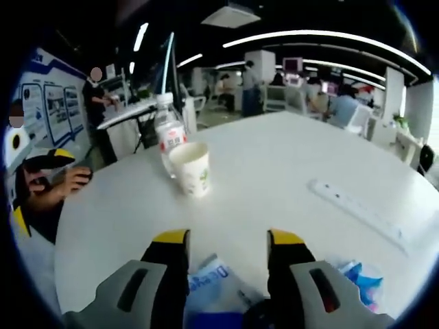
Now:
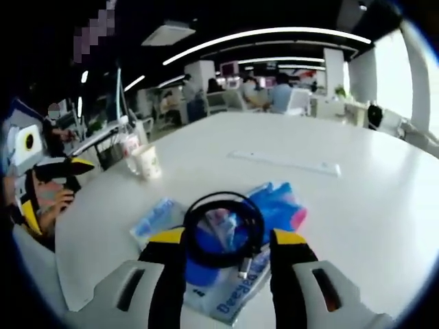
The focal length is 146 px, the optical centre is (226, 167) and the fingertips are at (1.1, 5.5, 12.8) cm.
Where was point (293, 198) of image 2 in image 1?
[381, 293]
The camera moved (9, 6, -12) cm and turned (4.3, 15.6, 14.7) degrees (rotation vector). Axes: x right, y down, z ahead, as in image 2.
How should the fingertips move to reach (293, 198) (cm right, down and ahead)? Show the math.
Same point in image 1: (381, 293)
Lens distortion: too large to triangulate
Depth by eye: about 20.5 cm
Right of the camera: about 10.4 cm
Down from the camera: about 4.9 cm
Offset = (right, down, depth) - fingertips = (10.4, 4.9, 20.5) - (1.1, 5.5, 12.8) = (9.3, -0.6, 7.7) cm
Is that point where the fingertips would close? no
